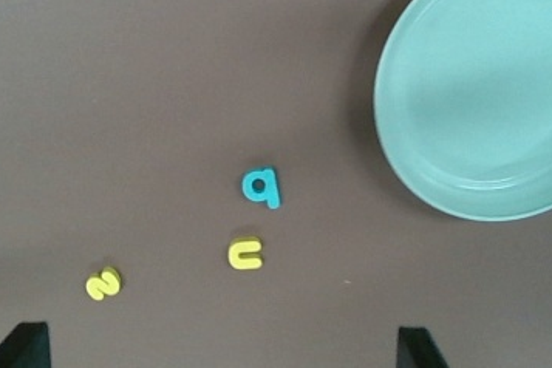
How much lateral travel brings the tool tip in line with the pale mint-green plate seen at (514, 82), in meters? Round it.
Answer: 0.19 meters right, roughly.
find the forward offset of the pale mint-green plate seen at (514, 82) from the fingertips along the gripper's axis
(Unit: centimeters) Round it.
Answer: Still 28 centimeters.
